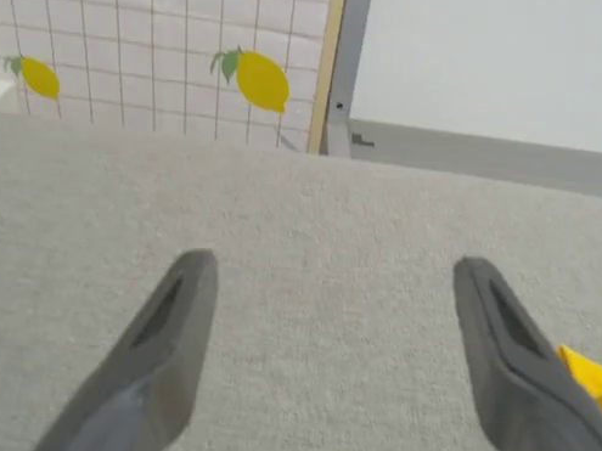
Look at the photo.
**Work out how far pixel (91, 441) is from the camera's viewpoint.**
69 millimeters

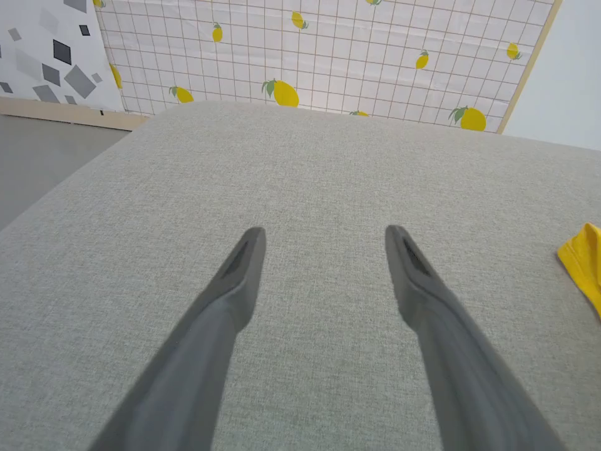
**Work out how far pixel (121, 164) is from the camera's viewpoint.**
337 millimeters

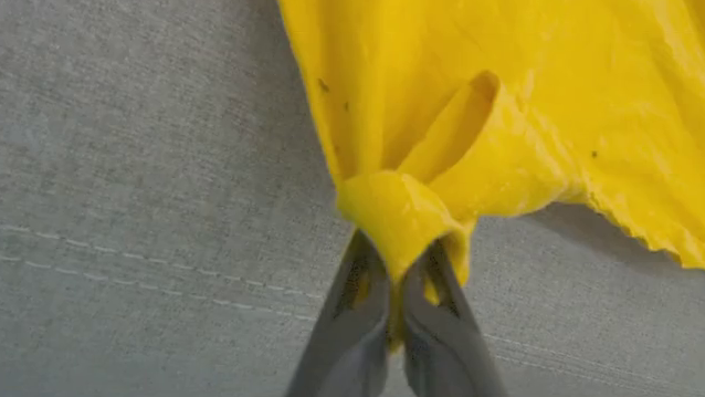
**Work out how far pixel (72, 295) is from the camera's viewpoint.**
135 millimeters

